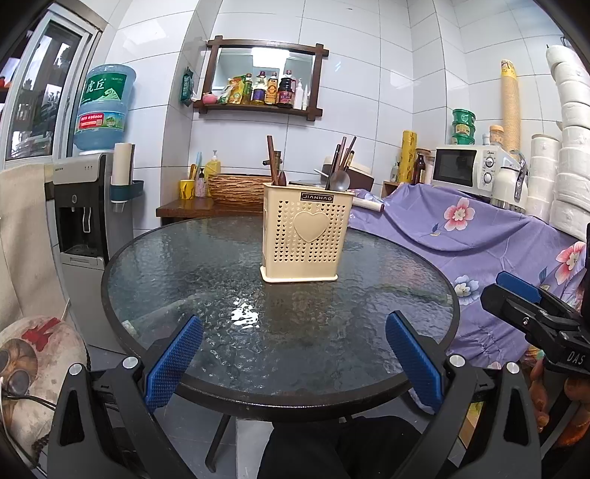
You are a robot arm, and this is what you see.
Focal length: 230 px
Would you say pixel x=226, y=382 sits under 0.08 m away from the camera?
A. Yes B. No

B. No

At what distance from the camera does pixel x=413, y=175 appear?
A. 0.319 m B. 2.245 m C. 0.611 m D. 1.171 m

D. 1.171 m

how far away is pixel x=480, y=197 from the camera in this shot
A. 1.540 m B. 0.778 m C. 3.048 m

B. 0.778 m

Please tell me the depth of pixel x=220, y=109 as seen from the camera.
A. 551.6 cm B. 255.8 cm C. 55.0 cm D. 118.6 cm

D. 118.6 cm

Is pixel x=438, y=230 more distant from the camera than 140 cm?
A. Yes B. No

B. No

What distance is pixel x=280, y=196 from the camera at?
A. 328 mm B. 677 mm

A. 328 mm

